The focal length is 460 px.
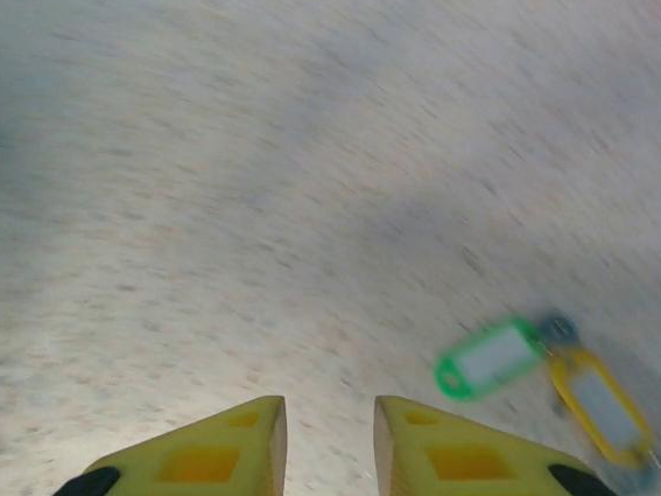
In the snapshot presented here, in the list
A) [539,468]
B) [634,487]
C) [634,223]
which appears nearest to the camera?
[539,468]

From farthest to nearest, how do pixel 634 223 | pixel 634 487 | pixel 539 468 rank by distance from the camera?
pixel 634 223
pixel 634 487
pixel 539 468

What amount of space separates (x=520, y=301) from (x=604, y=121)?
10.1 cm

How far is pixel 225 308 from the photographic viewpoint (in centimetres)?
21.2

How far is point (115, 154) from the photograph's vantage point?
24.0 cm

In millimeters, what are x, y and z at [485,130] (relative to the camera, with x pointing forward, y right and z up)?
(227, 77, 58)

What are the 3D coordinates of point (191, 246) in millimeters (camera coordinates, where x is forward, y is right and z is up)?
(222, -68, 1)

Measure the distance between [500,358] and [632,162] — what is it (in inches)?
4.50

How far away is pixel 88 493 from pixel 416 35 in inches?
9.85

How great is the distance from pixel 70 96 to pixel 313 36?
0.459 ft

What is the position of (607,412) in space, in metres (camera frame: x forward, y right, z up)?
(0.187, 0.114, -0.067)

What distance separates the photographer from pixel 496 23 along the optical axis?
0.800 ft

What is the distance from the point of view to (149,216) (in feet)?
0.749

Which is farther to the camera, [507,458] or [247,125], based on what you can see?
[247,125]

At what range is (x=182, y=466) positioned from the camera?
0.237 ft

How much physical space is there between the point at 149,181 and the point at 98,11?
121 mm

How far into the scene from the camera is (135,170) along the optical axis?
0.236 meters

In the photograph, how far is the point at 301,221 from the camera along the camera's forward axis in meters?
0.222

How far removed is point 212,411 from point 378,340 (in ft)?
0.262

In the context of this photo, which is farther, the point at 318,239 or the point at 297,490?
the point at 318,239

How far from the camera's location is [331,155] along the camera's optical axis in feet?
0.754

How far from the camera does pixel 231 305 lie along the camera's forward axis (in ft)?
0.698

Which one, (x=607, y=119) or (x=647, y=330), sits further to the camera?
(x=607, y=119)
